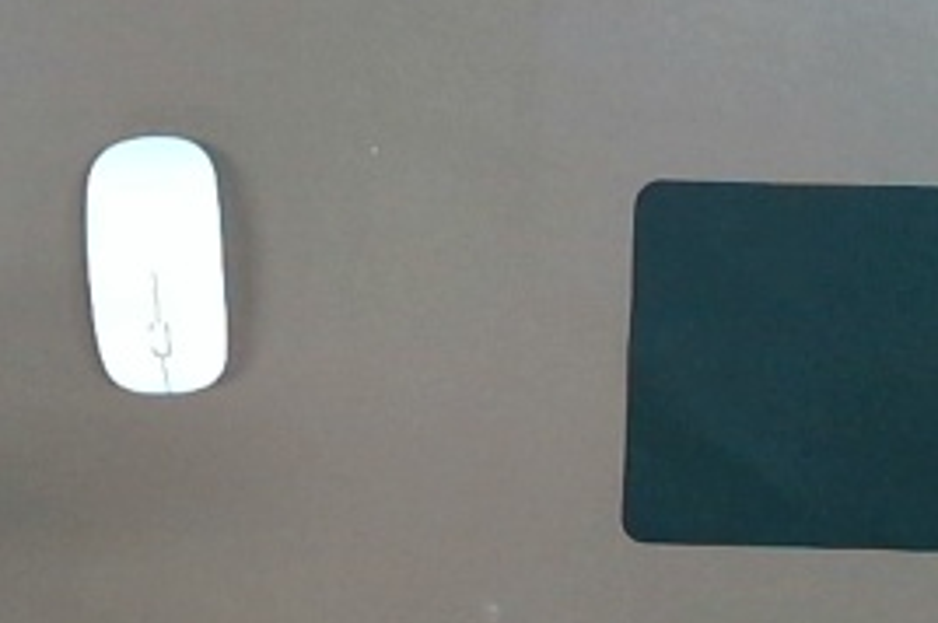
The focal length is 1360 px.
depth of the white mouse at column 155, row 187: 581 mm.
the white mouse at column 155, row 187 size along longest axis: 113 mm.
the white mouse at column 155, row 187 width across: 58 mm.
